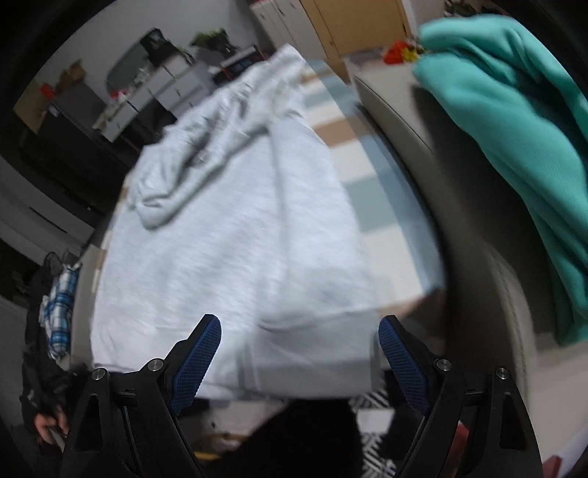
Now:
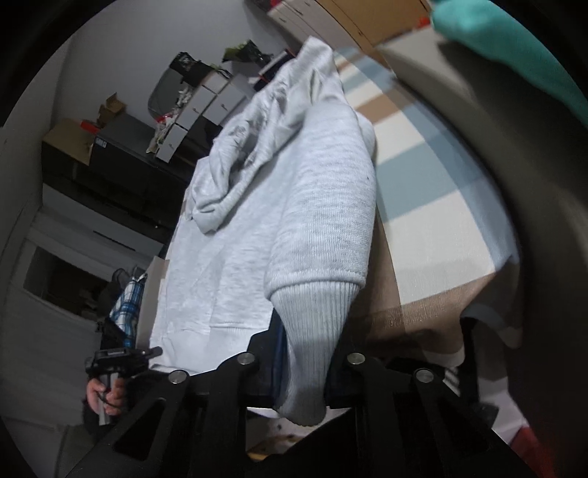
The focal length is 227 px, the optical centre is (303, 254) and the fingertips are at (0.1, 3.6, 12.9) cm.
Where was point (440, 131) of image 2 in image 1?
[391, 167]
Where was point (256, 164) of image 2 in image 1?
[209, 165]
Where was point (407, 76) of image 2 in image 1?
[373, 109]
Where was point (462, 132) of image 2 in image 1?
[411, 172]
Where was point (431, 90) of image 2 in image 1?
[395, 130]
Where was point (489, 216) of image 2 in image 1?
[422, 249]
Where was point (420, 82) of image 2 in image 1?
[384, 118]
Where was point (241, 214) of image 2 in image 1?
[188, 216]
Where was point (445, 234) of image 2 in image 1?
[382, 262]
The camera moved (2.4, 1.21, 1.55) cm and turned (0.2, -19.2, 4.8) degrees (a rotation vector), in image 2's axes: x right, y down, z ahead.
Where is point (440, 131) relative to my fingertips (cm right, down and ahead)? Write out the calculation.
Match in image 1: (391, 167)
Lens distortion: too large to triangulate
Depth ≈ 15.9 cm
Right of the camera ≈ 12.8 cm
Down from the camera ≈ -11.5 cm
From the fingertips = (right, down, depth) − fingertips = (12.8, -11.5, 15.9) − (0.1, 3.6, 12.9) = (12.7, -15.1, 3.0) cm
Between the fingers? no
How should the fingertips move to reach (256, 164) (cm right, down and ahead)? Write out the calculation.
Match in image 1: (209, 165)
Lens distortion: too large to triangulate
Depth ≈ 30.2 cm
Right of the camera ≈ -6.7 cm
Down from the camera ≈ -13.0 cm
From the fingertips = (right, down, depth) − fingertips = (-6.7, -13.0, 30.2) − (0.1, 3.6, 12.9) = (-6.8, -16.6, 17.3) cm
Between the fingers? no
